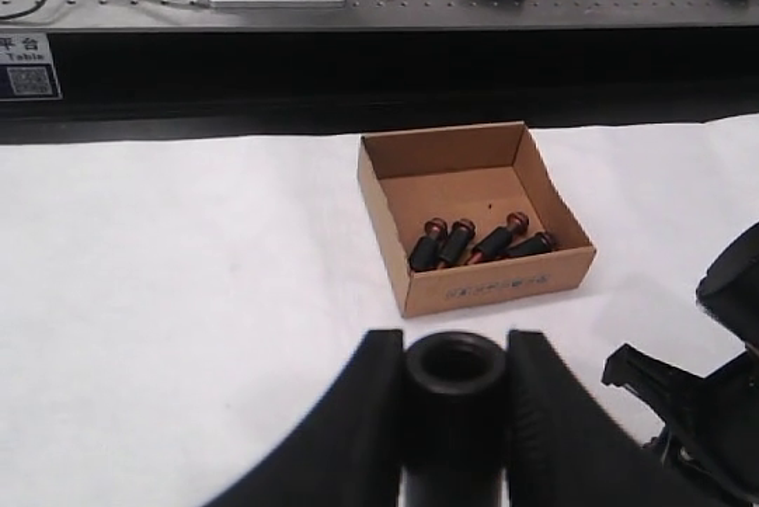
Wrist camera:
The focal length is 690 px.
Prompt: Estimate the box near (x=490, y=287)'s real width, not how big it looks in the image.
(A) 11 centimetres
(B) 34 centimetres
(C) 16 centimetres
(D) 23 centimetres
Response: C

Prompt: Estimate the distance between the camera and the sleeve near (x=455, y=450).
(A) 50 centimetres
(B) 109 centimetres
(C) 11 centimetres
(D) 23 centimetres
Response: C

